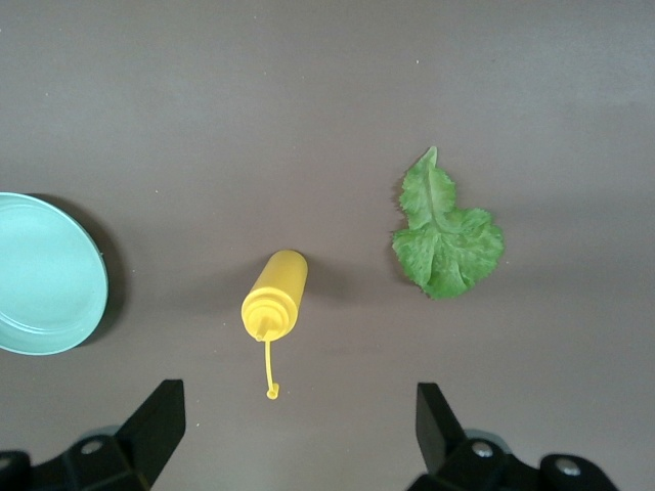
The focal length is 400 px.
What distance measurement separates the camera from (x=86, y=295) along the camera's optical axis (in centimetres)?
47.7

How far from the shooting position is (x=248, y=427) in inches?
20.98

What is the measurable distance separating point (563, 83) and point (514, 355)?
320mm

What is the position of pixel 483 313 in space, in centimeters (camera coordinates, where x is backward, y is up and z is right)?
(-48.2, -8.1, 18.7)

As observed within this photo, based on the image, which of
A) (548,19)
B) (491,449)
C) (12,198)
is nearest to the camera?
(491,449)

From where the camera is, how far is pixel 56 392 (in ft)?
1.722

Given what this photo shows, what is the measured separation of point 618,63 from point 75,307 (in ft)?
2.203

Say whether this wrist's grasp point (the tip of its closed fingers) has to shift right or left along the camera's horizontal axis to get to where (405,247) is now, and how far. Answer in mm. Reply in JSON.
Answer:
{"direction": "right", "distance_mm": 95}

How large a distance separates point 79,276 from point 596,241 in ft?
2.007

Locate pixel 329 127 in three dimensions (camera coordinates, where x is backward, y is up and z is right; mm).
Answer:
(-428, 130, -1)

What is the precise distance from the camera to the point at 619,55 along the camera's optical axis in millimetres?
404

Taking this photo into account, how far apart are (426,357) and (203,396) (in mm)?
296

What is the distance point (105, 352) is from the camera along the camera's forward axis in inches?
19.97

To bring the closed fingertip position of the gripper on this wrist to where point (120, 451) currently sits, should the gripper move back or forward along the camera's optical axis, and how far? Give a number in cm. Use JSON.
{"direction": "back", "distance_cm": 5.5}

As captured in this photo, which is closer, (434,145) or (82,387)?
(434,145)

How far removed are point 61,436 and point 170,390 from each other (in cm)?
55.5

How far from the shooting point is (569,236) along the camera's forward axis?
1.492ft

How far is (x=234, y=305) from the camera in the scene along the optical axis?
48.6 cm

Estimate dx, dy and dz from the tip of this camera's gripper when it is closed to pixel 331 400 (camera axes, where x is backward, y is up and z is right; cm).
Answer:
(-35.5, -14.2, 1.2)

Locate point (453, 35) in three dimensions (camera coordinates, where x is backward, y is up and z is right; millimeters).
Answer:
(-402, 217, 127)

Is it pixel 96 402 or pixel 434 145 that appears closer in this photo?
pixel 434 145

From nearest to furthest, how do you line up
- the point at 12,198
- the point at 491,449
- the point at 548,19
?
the point at 491,449, the point at 548,19, the point at 12,198

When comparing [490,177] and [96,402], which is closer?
[490,177]

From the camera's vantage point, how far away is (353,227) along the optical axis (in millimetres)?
458

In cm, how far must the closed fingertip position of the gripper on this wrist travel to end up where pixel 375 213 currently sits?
31.2

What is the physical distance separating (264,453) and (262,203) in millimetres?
348

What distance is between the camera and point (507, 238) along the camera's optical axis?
0.457 metres
